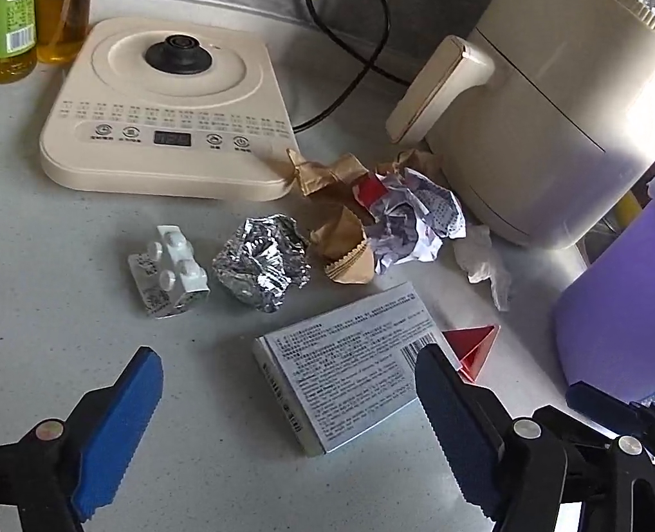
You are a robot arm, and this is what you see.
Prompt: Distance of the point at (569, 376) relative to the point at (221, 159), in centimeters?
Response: about 31.3 centimeters

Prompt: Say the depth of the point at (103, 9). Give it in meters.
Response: about 0.278 meters

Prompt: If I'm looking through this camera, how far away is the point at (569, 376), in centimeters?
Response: about 27.6 centimeters

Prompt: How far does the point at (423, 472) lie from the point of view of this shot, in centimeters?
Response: about 19.5 centimeters

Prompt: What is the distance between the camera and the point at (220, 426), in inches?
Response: about 6.6 inches

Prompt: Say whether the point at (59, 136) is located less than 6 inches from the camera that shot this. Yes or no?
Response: no

